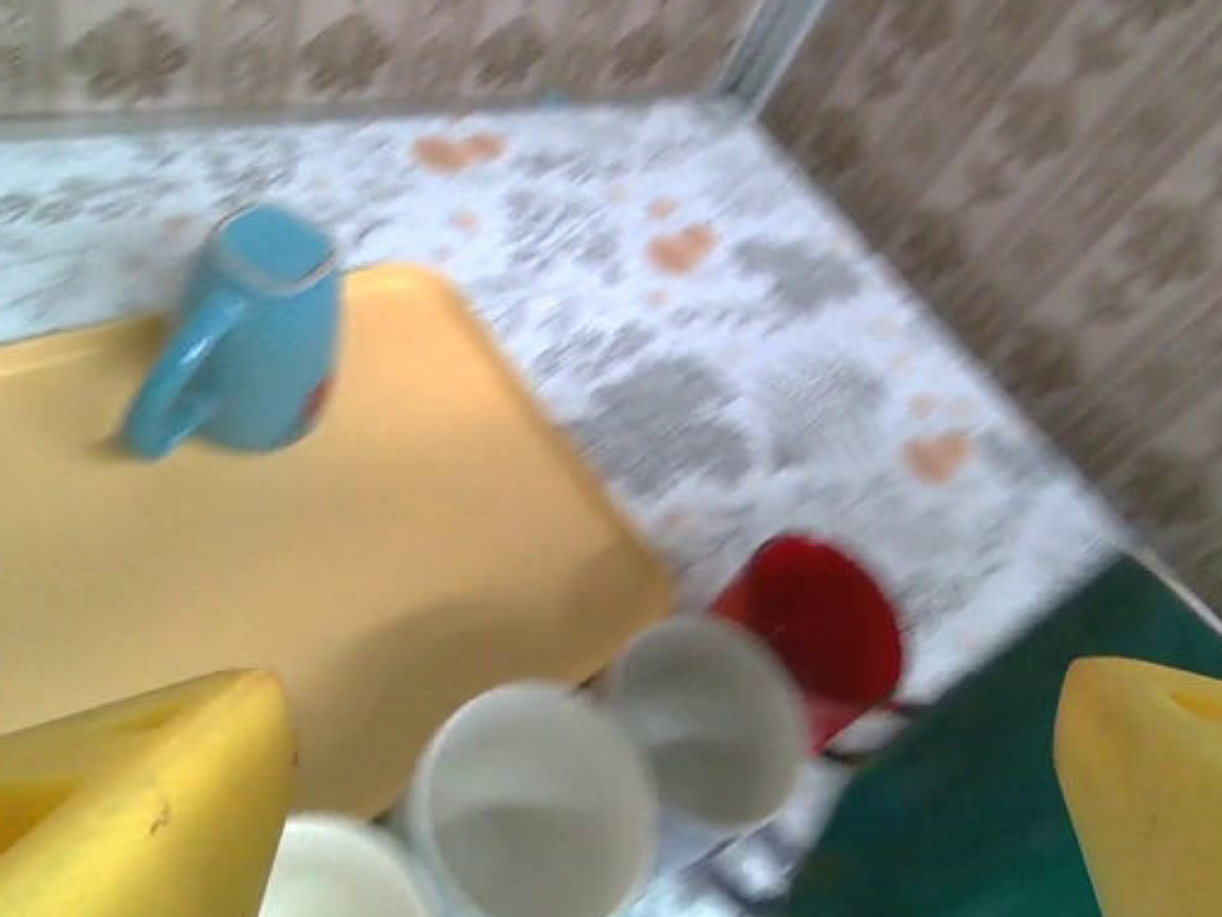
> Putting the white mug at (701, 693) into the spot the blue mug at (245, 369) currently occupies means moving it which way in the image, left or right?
left
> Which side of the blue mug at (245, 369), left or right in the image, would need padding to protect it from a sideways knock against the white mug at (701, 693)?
right
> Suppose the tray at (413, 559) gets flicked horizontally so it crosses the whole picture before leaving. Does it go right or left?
right
